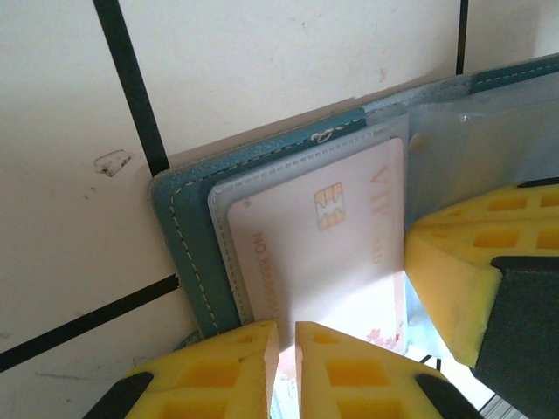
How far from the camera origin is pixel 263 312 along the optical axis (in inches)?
3.52

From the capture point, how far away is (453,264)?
0.286 ft

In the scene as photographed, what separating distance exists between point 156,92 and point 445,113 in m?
0.08

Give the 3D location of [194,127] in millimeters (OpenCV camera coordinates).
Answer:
(-17, -17, 71)

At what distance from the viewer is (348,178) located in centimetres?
9.0

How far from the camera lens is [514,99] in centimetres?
11.1

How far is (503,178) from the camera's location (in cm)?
11.4

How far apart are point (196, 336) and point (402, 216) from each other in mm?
68

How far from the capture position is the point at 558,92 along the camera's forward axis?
11.2cm

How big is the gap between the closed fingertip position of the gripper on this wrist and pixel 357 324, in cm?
2.8

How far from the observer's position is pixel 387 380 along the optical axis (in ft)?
0.21

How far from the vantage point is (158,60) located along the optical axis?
0.208 ft

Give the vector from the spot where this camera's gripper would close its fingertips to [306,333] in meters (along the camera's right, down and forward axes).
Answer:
(0.005, -0.006, -0.013)

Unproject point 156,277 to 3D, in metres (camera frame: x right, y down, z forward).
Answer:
(-0.027, 0.015, 0.076)

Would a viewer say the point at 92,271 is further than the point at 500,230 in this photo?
No

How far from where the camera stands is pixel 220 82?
0.07 metres

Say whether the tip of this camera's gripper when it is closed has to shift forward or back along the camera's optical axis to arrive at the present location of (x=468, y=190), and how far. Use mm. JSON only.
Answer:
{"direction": "forward", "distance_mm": 20}

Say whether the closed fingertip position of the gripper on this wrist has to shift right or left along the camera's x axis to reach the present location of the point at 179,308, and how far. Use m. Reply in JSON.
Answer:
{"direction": "left", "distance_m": 0.025}

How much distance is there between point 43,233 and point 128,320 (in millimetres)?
26

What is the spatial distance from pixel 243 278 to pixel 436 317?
58 mm

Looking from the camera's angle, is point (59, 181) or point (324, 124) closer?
point (59, 181)

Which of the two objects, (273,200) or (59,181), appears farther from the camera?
(273,200)

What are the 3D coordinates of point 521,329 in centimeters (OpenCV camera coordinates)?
(5.5, 2.7, 7.7)

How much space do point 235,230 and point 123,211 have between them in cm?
2.4

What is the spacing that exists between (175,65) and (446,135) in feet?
0.27
